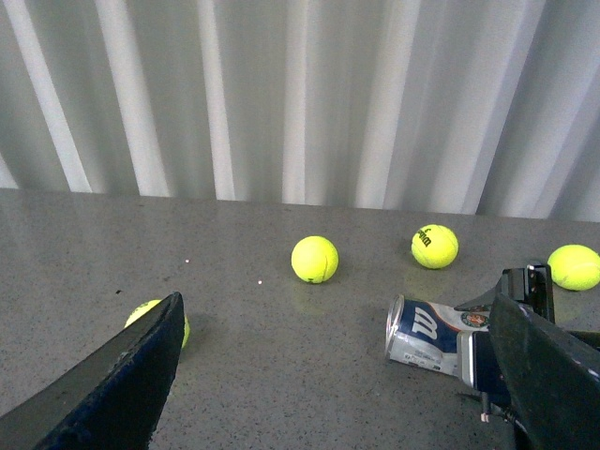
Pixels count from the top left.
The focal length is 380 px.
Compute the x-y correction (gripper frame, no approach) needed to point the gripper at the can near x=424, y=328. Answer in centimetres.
Right 12.1 centimetres, down 21.2 centimetres
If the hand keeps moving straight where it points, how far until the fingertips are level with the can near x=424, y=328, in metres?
Approx. 0.206 metres
